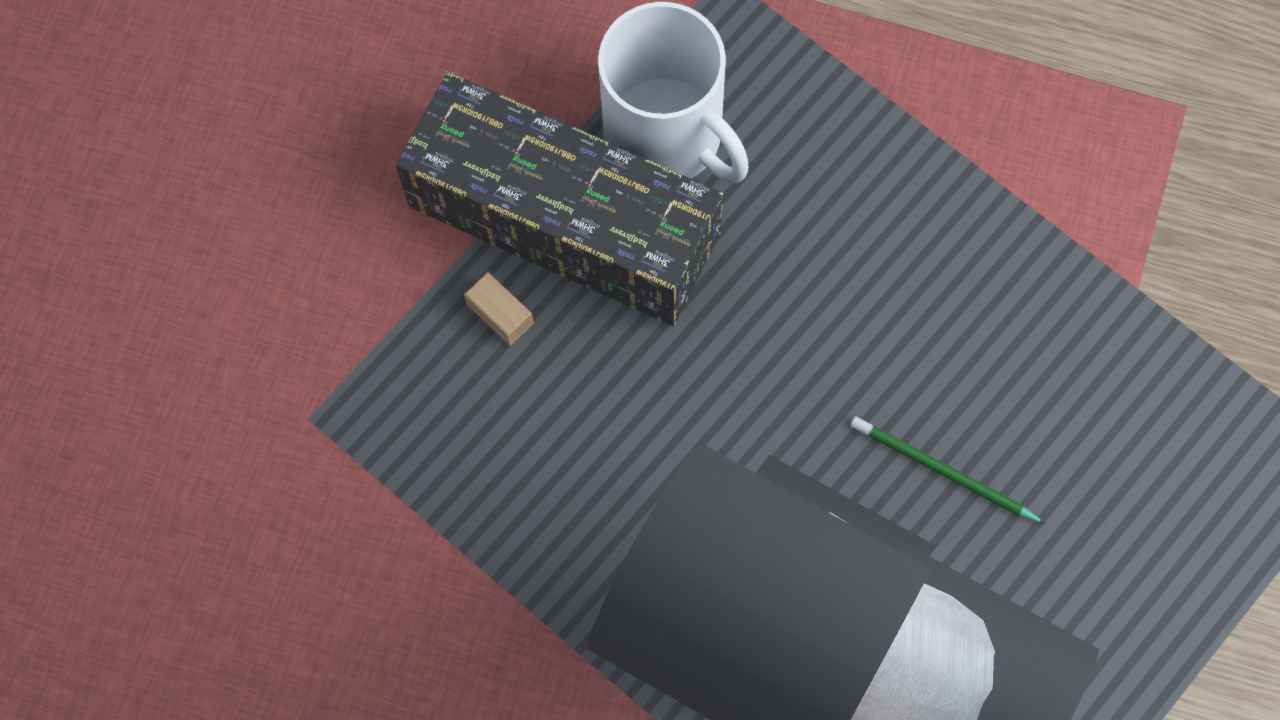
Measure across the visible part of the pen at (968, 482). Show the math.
Real size: about 13.6 cm
Edge pixels: (852, 420), (1045, 523)
Apparent size = sqrt((1045 - 852)^2 + (523 - 420)^2) = 219 px
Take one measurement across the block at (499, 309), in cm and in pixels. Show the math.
Real size: about 4.4 cm
Edge pixels: (474, 285), (523, 332)
Apparent size = sqrt((523 - 474)^2 + (332 - 285)^2) = 68 px
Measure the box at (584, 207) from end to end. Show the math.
Real size: about 20.1 cm
Edge pixels: (414, 131), (705, 262)
Apparent size = sqrt((705 - 414)^2 + (262 - 131)^2) = 319 px
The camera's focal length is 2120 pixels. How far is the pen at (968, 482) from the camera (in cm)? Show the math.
Distance from the camera = focal length * real size / apparent size = 2120 * 13.6 / 219 = 131.7 cm
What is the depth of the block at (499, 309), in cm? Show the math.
Distance from the camera = focal length * real size / apparent size = 2120 * 4.4 / 68 = 137.2 cm
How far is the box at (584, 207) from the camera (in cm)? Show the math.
Distance from the camera = focal length * real size / apparent size = 2120 * 20.1 / 319 = 133.6 cm
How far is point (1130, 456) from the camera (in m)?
1.34
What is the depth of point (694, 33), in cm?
133.5
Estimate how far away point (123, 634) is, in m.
1.32
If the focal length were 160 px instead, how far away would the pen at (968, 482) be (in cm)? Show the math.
Distance from the camera = focal length * real size / apparent size = 160 * 13.6 / 219 = 9.9 cm
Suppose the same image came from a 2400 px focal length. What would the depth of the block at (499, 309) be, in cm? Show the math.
Distance from the camera = focal length * real size / apparent size = 2400 * 4.4 / 68 = 155.3 cm
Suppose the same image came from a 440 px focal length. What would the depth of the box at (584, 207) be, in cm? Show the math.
Distance from the camera = focal length * real size / apparent size = 440 * 20.1 / 319 = 27.7 cm
